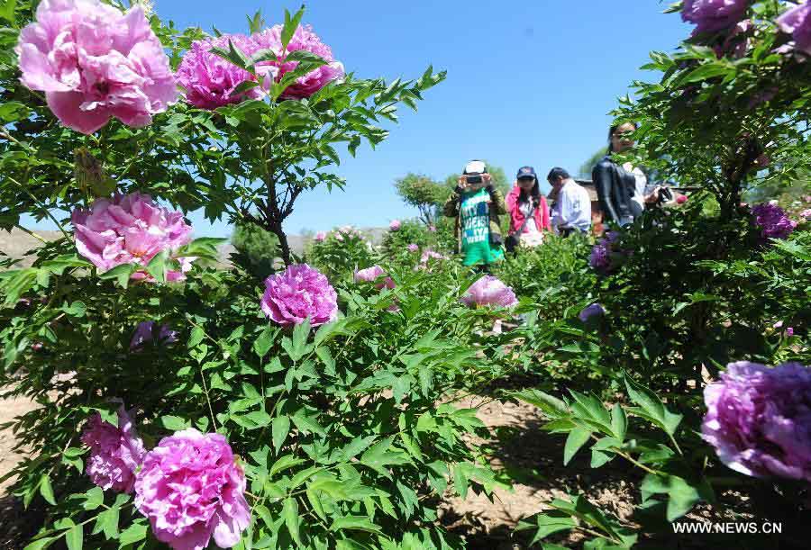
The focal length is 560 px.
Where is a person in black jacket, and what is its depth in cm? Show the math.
Location: (621, 180)
Opposite edges: (616, 124), (625, 224)
Size in pixels = sqrt((625 - 616)^2 + (224 - 124)^2) = 100 px
Real size ≈ 78.0 cm
Distance from the camera = focal length * real size / size in pixels = 560 * 78.0 / 100 = 436.8 cm
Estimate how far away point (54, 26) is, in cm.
151.1
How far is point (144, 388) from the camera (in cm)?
193.6
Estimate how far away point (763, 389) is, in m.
1.412
